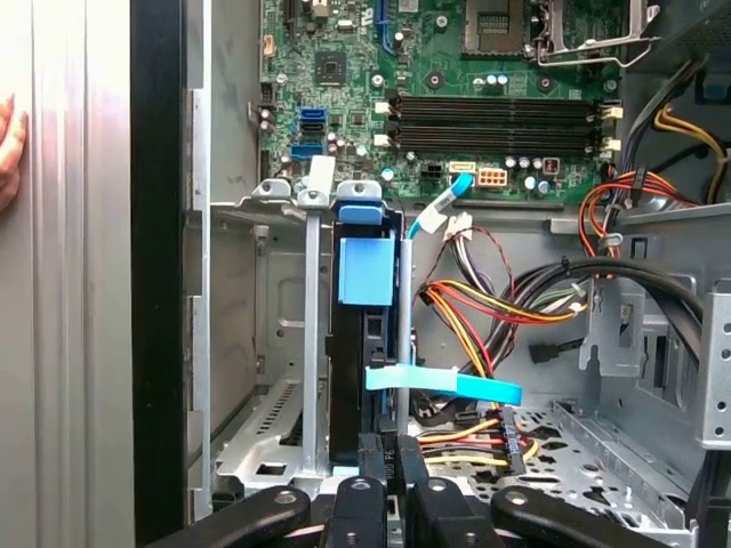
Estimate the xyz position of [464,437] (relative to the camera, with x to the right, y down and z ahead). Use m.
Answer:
(0.038, 0.061, 0.173)

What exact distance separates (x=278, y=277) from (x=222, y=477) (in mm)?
171

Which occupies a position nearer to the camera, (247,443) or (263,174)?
(247,443)

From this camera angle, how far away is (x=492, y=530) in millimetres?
88

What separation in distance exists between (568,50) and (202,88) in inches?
9.47

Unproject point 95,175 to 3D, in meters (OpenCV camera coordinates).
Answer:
(-0.202, -0.079, 0.335)

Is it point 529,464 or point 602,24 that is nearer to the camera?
point 529,464

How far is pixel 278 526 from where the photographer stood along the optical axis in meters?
0.092

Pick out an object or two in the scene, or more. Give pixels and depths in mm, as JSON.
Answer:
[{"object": "disk", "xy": [366, 341], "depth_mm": 182}]

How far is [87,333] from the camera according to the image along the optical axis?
0.344m

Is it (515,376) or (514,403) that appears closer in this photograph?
(514,403)

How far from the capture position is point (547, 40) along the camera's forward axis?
29.5 centimetres

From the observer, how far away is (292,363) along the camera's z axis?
1.099 ft

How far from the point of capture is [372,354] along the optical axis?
17.9 cm

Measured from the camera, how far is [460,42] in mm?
302

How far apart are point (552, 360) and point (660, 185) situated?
13.7 cm

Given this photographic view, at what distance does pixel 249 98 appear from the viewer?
0.292m

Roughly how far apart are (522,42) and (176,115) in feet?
0.803
